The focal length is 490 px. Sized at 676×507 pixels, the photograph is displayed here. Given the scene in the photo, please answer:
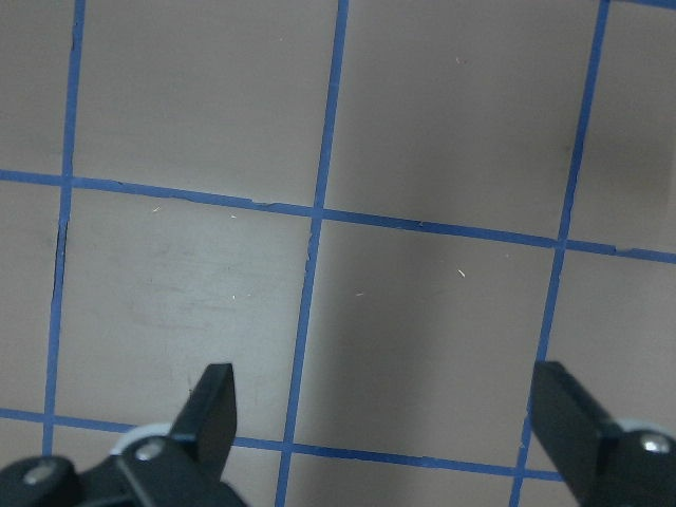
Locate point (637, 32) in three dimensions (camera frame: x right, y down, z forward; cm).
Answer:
(29.1, -21.9, 47.9)

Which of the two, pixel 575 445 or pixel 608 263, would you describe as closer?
pixel 575 445

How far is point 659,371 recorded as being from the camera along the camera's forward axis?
49.6 centimetres

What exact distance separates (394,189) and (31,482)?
1.379 feet

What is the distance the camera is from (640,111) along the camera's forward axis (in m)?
0.48

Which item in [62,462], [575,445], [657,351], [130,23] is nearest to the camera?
[62,462]

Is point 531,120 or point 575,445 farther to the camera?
point 531,120

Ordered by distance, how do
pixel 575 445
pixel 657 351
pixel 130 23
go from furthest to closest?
pixel 657 351 → pixel 130 23 → pixel 575 445

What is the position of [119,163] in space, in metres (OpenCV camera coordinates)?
(-0.213, -0.089, 0.472)

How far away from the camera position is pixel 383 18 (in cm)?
47.0

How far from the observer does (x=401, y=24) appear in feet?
1.54

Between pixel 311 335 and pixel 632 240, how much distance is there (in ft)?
1.10

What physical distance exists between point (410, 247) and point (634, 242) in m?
0.23

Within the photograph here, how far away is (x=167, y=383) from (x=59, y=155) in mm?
245

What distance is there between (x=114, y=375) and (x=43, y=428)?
8.9 centimetres

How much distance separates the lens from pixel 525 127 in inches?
18.93

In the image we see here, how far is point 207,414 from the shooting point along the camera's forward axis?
0.11 m

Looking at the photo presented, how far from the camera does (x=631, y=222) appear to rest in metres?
0.49

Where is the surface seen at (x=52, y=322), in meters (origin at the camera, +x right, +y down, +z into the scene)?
(-0.283, 0.066, 0.480)

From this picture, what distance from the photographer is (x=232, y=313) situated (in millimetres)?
484

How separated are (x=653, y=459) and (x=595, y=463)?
0.039 feet

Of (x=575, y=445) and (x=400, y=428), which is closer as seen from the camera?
(x=575, y=445)

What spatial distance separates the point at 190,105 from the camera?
0.47 m
